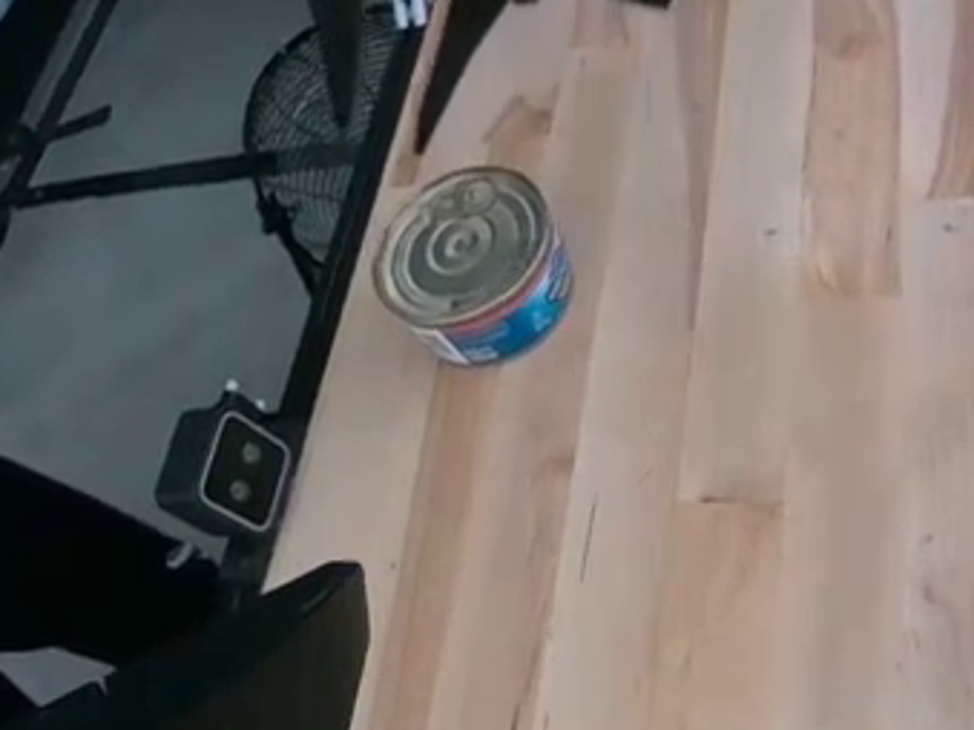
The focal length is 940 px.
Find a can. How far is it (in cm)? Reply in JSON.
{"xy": [475, 271], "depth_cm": 40.9}
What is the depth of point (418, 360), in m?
0.45
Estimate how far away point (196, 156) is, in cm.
199.2
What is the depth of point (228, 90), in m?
2.07
